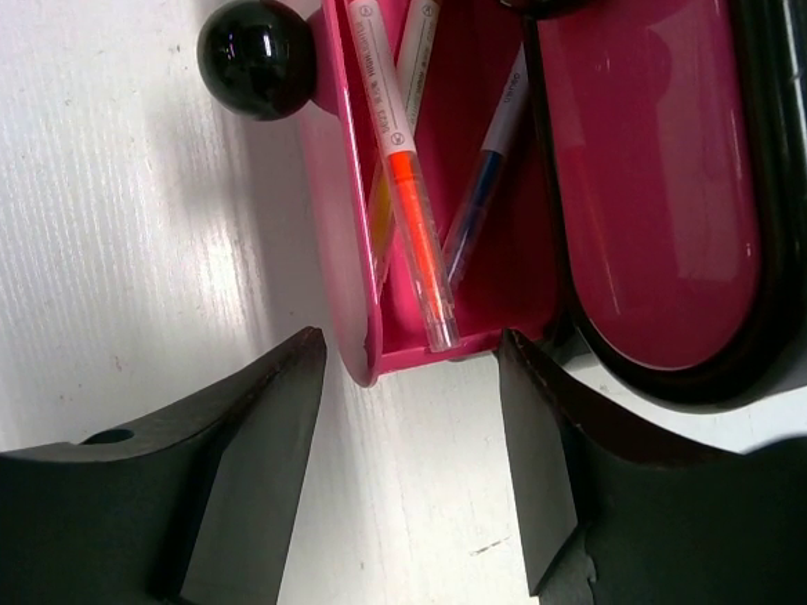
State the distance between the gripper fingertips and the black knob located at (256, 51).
about 8.4 cm
